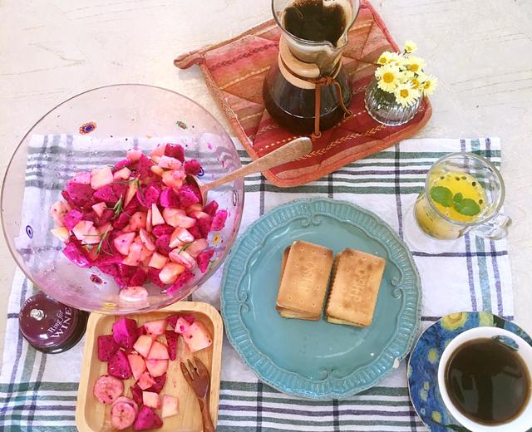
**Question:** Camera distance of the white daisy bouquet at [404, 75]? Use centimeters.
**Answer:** 108 centimeters

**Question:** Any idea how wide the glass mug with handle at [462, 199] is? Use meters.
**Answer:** 0.11 meters

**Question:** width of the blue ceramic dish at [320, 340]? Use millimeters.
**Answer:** 254 millimeters

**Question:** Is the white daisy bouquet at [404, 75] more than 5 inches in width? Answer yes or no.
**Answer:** no

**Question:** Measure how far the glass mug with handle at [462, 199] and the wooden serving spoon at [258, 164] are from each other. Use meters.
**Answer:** 0.27 meters

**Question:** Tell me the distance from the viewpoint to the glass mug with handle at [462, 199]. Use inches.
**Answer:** 42 inches

